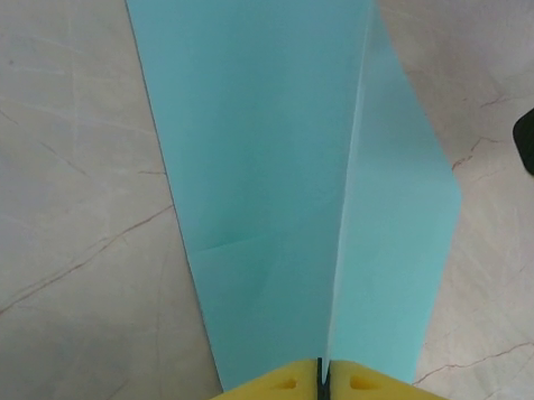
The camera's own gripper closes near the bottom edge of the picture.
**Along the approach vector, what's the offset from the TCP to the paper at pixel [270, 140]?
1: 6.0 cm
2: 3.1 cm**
1

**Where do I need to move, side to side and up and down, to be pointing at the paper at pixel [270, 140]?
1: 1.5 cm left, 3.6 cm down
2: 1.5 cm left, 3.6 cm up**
2

